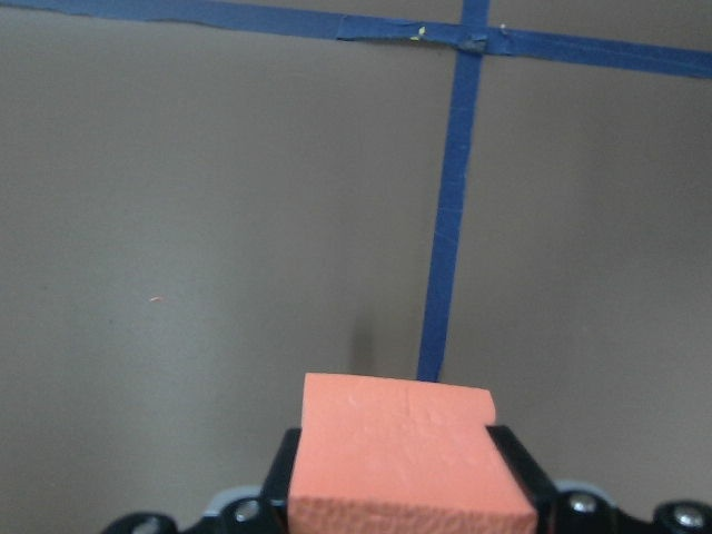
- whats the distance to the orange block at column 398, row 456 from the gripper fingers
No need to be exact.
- 2 cm
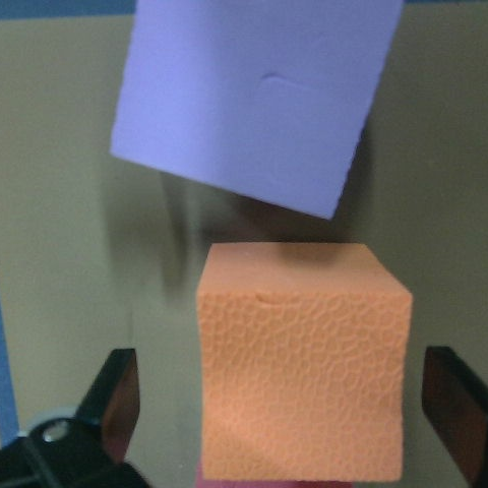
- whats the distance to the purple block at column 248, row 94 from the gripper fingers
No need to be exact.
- 9 cm
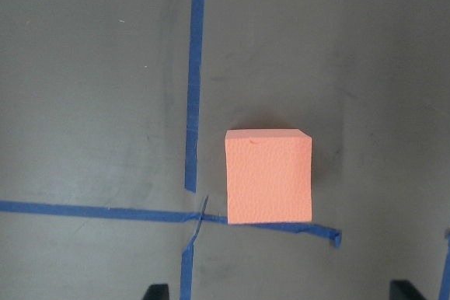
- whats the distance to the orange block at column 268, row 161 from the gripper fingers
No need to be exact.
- 10 cm
